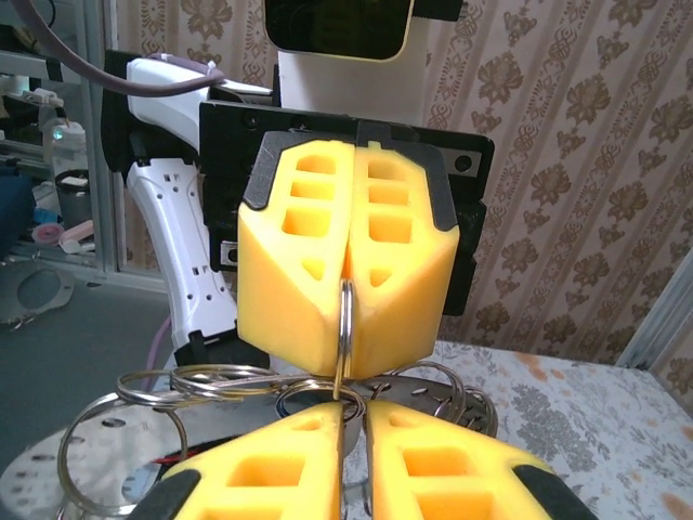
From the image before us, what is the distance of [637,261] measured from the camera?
76.2 centimetres

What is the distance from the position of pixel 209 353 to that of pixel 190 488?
36.8 centimetres

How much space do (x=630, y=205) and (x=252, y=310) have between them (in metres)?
0.80

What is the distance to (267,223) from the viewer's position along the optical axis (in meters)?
0.09

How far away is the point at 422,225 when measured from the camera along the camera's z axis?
0.318 ft

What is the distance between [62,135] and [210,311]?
2.224 ft

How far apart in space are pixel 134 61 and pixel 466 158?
1.205 feet

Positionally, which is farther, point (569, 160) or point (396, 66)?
point (569, 160)

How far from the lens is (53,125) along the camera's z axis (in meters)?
0.96

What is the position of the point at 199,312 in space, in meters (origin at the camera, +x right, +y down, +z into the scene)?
(-0.147, 0.052, 0.414)

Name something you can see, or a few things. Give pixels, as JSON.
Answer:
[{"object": "thin silvery split metal ring", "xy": [344, 326]}]

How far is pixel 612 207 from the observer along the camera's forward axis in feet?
2.33

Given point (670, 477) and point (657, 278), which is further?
point (657, 278)

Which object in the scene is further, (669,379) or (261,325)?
(669,379)

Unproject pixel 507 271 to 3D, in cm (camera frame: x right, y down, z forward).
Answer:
(28.7, 2.1, 76.8)

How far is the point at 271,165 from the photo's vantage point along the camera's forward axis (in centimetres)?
10.8

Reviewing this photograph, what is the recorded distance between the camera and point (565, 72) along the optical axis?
0.61 meters

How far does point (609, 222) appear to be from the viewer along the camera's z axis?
725 mm
